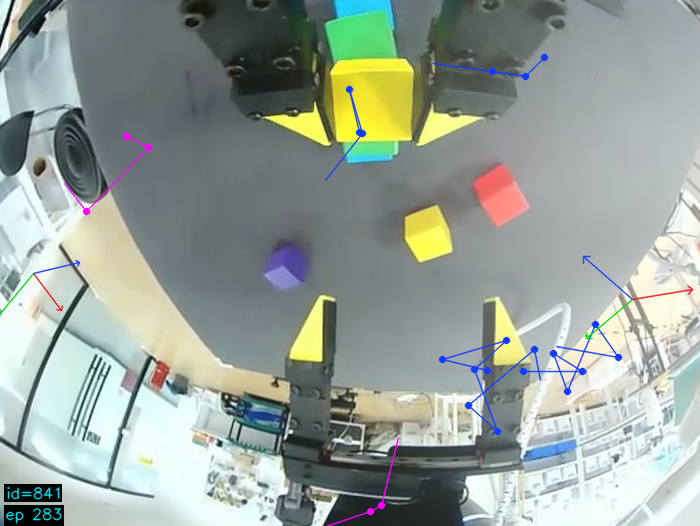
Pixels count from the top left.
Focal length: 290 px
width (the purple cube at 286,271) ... 0.04m.
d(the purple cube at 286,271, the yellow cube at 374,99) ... 0.20m.
